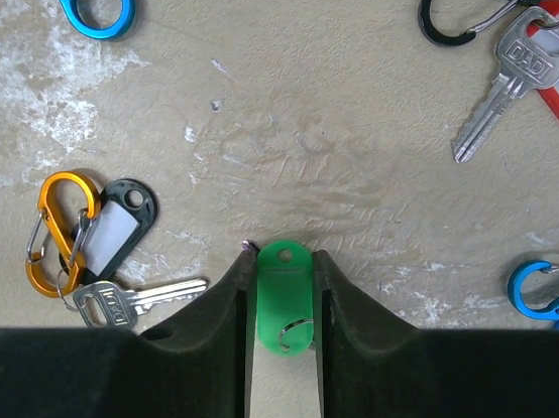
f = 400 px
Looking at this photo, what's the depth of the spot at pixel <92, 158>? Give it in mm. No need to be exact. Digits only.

147

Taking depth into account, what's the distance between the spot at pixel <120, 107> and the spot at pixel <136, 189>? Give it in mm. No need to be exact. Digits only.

30

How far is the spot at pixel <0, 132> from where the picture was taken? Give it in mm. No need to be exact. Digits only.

147

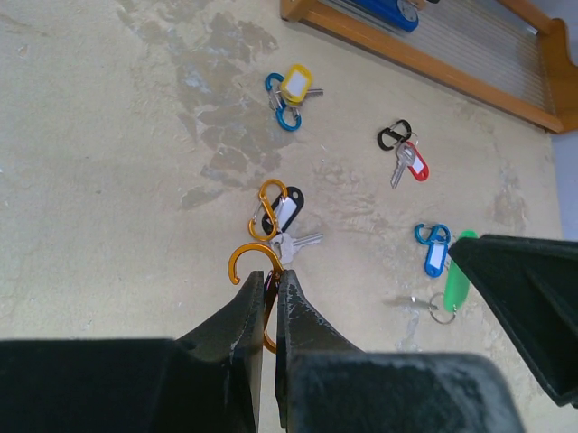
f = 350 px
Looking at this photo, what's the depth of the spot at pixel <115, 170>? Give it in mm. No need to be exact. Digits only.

229

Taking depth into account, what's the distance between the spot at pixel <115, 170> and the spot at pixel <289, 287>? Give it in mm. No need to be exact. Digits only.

168

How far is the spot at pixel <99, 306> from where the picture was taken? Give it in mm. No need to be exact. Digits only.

215

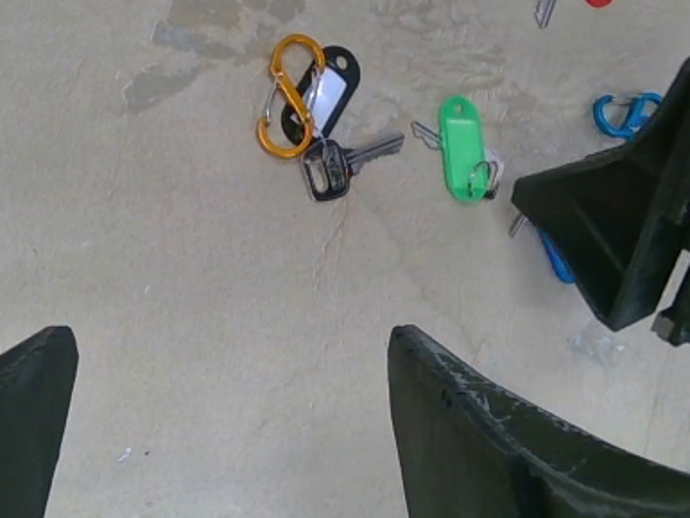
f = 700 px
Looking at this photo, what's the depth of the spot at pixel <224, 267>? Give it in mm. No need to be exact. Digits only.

266

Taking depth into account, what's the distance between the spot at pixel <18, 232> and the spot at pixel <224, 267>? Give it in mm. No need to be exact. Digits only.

76

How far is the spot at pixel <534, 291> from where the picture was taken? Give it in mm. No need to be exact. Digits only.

343

